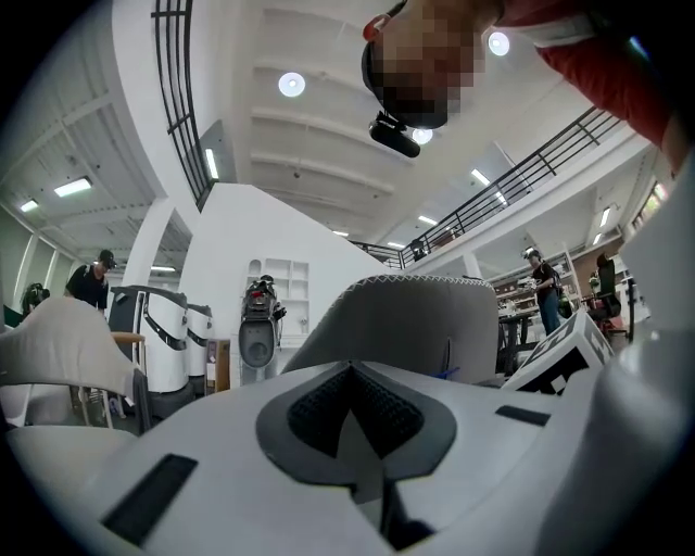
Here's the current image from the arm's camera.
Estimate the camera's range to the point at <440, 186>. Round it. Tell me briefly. Looks like 5.0 metres.
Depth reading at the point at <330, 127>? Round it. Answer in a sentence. It's 3.8 metres away.
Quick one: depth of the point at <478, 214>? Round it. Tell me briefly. Depth: 3.6 metres.
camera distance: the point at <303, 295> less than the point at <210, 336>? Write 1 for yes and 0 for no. 0
